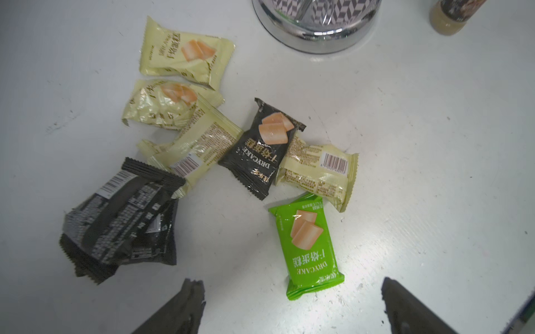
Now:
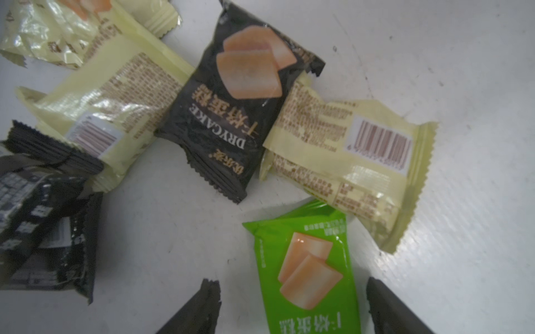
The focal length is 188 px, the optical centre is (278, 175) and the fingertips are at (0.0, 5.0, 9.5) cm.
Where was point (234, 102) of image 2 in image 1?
[266, 146]
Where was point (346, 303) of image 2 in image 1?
[326, 244]
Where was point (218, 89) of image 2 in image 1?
[259, 140]
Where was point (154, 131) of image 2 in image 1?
[217, 161]
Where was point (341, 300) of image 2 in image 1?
[323, 242]
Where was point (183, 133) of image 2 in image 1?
[236, 161]
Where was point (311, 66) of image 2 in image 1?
[299, 127]
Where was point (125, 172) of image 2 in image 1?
[193, 185]
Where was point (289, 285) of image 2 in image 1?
[296, 238]
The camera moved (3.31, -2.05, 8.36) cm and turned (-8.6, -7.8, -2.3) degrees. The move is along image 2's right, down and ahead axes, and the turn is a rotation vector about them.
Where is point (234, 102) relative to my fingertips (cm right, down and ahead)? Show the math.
In image 1: (266, 146)
Lens distortion: small
Corrected for the turn = (266, 146) rotated by (8.6, 7.8, 2.3) degrees = (294, 116)
Shift in x = 294 - 234 = 60 px
Pixels from centre = 294 - 278 = 16 px
Depth = (focal length · move right - pixels from centre · move ahead) / shift = (188 · 3.31 - 16 · 8.36) / 60 = (622.28 - 133.76) / 60 = 488.52 / 60 = 8.1 cm
Right of the camera ≈ -1.9 cm
Down from the camera ≈ -2.9 cm
Offset = (right, down, depth) - fingertips = (-1.9, -2.9, 8.1) - (0.0, 5.0, 9.5) = (-1.9, -7.9, -1.4) cm
If I closed now, would that point be between the fingertips? no
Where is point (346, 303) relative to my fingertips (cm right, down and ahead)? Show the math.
In image 1: (326, 244)
Lens distortion: small
Corrected for the turn = (326, 244) rotated by (8.6, 7.8, 2.3) degrees = (349, 218)
Shift in y = 218 - 303 = -85 px
Pixels from centre = 218 - 175 = 43 px
Depth = (focal length · move down - pixels from centre · move ahead) / shift = (188 · (-2.05) - 43 · 8.36) / (-85) = (-385.4 - 359.48) / (-85) = -744.88 / (-85) = 8.8 cm
Right of the camera ≈ 3.1 cm
Down from the camera ≈ 5.6 cm
Offset = (right, down, depth) - fingertips = (3.1, 5.6, 8.8) - (0.0, 5.0, 9.5) = (3.1, 0.6, -0.7) cm
If I closed now, would that point be between the fingertips? maybe
